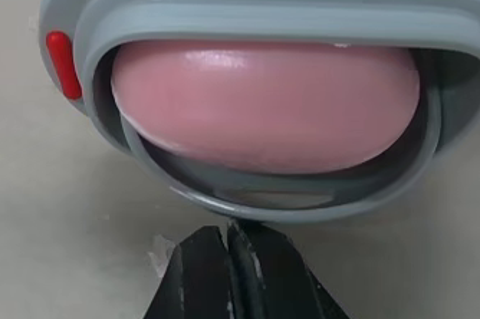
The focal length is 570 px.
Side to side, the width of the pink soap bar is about 1.7 cm.
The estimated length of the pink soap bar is 4.2 cm.
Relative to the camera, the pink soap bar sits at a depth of 7.7 cm.
